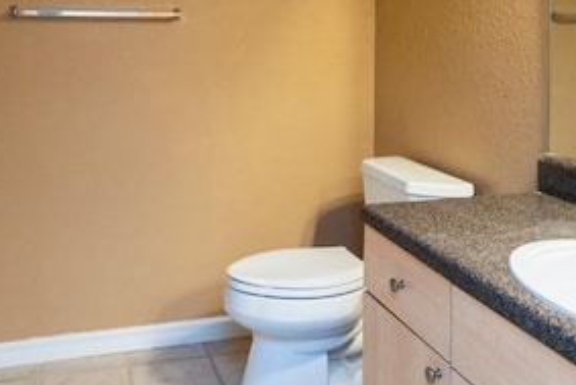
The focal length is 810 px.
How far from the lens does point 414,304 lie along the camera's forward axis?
167 centimetres

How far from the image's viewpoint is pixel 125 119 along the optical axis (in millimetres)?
3057

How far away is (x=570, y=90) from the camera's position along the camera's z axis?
6.46ft

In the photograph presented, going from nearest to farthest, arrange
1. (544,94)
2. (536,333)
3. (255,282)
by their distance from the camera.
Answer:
1. (536,333)
2. (544,94)
3. (255,282)

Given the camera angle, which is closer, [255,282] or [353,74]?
[255,282]

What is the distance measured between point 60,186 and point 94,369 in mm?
658

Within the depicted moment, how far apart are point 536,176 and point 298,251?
36.0 inches

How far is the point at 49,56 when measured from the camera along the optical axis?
295 cm

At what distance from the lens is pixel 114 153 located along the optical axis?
307 centimetres

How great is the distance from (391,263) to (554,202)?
1.54 feet

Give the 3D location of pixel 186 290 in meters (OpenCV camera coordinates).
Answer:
(-0.38, 0.36, 3.22)

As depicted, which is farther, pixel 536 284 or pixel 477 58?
pixel 477 58

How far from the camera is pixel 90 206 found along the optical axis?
3084 millimetres

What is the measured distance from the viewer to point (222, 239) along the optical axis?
3.23 m

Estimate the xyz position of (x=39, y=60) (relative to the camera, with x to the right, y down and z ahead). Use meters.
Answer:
(-0.87, -0.47, 2.95)

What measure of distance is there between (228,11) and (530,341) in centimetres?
212

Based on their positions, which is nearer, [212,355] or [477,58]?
[477,58]

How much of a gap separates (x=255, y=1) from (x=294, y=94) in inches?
15.4

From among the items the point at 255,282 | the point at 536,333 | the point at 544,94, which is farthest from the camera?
the point at 255,282

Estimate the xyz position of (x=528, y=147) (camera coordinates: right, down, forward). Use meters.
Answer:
(0.65, -0.12, 2.16)

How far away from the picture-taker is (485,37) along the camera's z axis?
7.67ft

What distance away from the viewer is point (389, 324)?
182cm

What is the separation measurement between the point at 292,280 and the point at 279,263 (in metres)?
0.19
